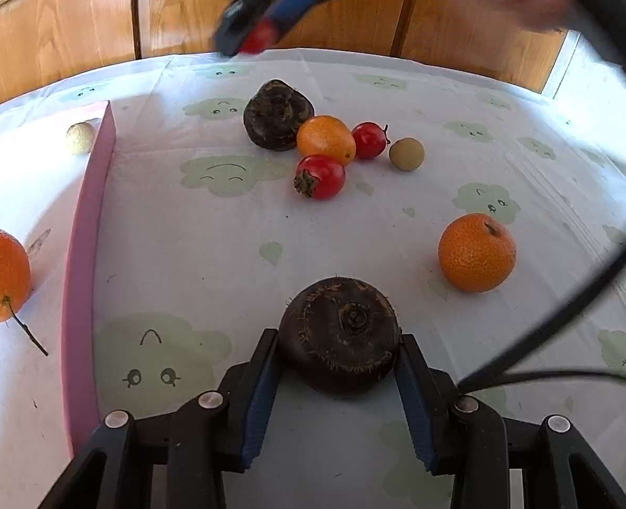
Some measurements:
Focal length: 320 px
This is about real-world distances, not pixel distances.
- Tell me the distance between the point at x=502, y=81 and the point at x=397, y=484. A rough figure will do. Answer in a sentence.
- The Euclidean distance from the point at x=502, y=81 to the point at x=397, y=484 measures 671 millimetres.
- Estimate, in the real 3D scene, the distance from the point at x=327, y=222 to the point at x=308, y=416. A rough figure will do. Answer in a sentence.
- The straight-line distance between the point at x=327, y=222 and the point at x=308, y=416 is 100 millimetres.
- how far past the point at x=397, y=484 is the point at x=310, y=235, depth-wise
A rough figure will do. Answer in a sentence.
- Along the optical axis, the point at x=310, y=235 is offset behind the point at x=397, y=484 by 74 millimetres.
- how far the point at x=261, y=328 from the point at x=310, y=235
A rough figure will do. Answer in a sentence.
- From the point at x=261, y=328 to the point at x=310, y=235 it is 57 millimetres.
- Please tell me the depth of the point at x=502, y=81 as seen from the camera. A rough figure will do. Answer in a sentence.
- From the lens, the point at x=502, y=81 is about 485 millimetres away.
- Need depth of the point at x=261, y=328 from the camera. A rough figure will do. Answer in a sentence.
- The picture puts the point at x=261, y=328 at a depth of 126 millimetres.
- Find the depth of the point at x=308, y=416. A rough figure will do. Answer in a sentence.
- From the viewpoint of this photo, the point at x=308, y=416 is 105 millimetres away.
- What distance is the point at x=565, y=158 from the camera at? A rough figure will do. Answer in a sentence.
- The distance from the camera to the point at x=565, y=158 is 304 millimetres.
